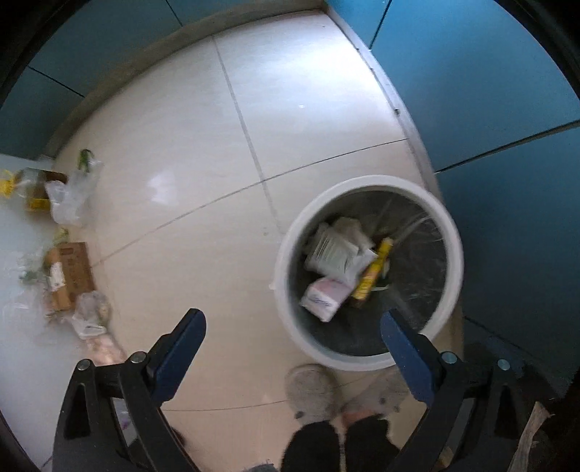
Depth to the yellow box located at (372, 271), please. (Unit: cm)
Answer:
35.2
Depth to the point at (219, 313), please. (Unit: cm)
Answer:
51.0
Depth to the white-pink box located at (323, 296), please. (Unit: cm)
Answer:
27.7
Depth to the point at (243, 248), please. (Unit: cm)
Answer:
49.8
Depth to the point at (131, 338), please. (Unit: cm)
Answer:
52.2
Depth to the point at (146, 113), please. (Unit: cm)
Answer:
47.3
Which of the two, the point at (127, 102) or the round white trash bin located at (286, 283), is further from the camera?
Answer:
point at (127, 102)
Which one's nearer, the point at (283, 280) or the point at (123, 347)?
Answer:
point at (283, 280)
